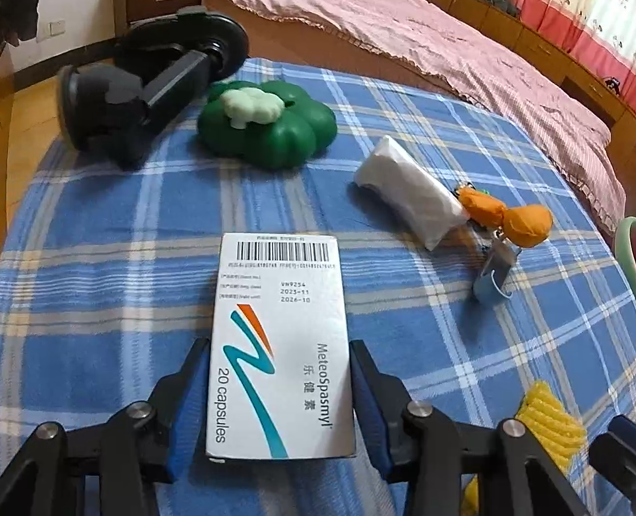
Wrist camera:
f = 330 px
Input: Which lies at a shorter distance from the camera: the white medicine box seen at <281, 343> or the green clover-shaped toy seen at <268, 129>?
Output: white medicine box
Input: For the bed seen at <394, 28> and the spot at <138, 414>, which is farther from the camera?
Output: bed seen at <394, 28>
Input: Depth difference? the white wrapper seen at <410, 191> vs. the spot at <299, 308>. (Unit: centimeters)
Output: 6.5
Input: Need depth of the spot at <405, 373> from the camera. (Unit: centimeters)
Output: 14.2
